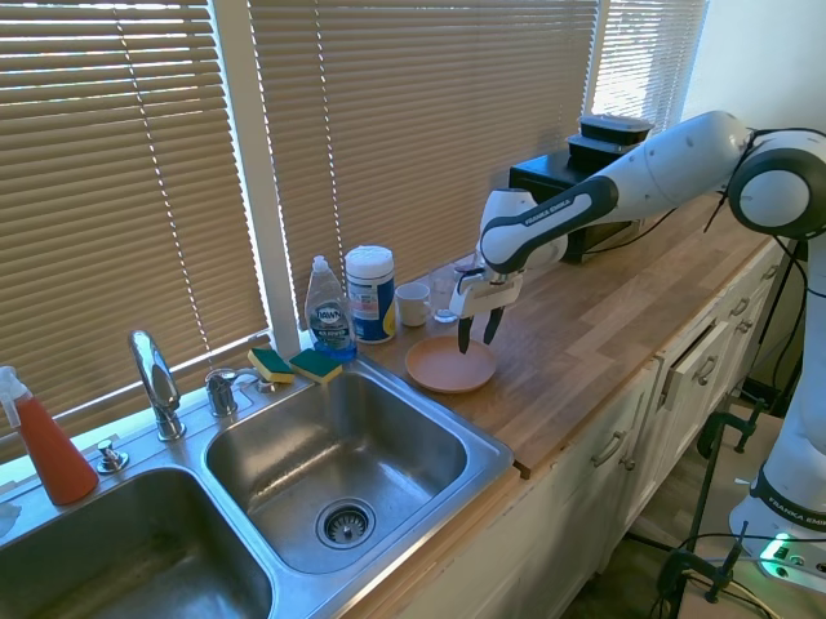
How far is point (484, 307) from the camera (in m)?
1.07
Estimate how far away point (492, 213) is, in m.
0.99
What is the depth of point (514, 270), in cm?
89.2
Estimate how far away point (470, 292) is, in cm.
100.8
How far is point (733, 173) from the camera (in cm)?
70.0
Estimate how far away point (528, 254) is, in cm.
86.8
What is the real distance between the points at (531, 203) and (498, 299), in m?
0.23
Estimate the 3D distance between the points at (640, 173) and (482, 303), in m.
0.40
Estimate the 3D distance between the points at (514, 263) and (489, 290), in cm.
18.6
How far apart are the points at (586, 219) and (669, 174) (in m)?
0.12
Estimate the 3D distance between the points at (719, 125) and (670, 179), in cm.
8.6
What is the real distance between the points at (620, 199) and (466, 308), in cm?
36.3
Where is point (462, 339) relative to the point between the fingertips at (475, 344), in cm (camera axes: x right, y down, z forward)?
-3.3, -1.4, -4.6
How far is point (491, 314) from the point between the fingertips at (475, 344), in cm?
7.6
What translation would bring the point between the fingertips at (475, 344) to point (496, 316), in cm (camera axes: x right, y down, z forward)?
4.5, -6.2, -0.6
